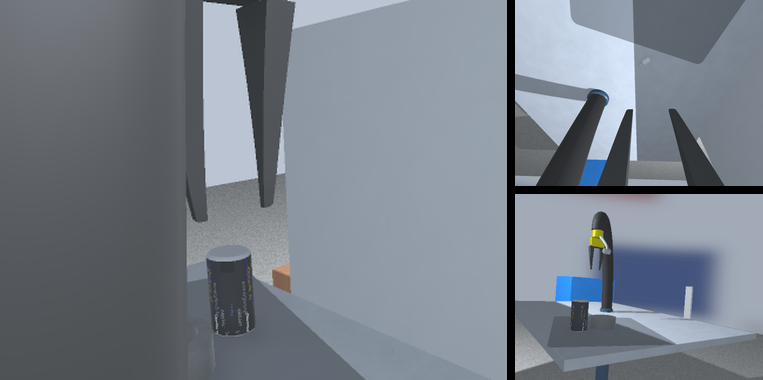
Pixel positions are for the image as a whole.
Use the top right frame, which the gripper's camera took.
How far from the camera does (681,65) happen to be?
36.6 cm

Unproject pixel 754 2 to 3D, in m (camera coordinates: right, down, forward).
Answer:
(0.290, -0.227, 0.263)

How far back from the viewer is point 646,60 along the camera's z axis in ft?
1.147

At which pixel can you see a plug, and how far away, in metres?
(645, 61), 0.352 metres

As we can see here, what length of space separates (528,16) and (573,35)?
0.389ft

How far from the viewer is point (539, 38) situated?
1.062 ft

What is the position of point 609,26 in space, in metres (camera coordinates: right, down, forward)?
(-0.085, -0.190, 0.301)

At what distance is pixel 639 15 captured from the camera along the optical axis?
284 millimetres

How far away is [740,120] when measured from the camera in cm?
62.7

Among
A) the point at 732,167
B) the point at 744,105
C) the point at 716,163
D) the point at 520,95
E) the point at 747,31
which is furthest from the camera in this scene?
the point at 716,163

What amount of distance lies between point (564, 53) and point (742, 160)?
1037mm

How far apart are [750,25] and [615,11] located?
376 mm

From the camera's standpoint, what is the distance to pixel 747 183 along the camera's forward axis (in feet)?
1.906

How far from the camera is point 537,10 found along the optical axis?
28.3 centimetres

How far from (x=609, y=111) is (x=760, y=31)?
1.982ft

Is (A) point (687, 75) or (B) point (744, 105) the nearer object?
(A) point (687, 75)

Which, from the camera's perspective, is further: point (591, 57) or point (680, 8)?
point (591, 57)

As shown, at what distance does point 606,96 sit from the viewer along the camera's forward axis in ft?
1.438
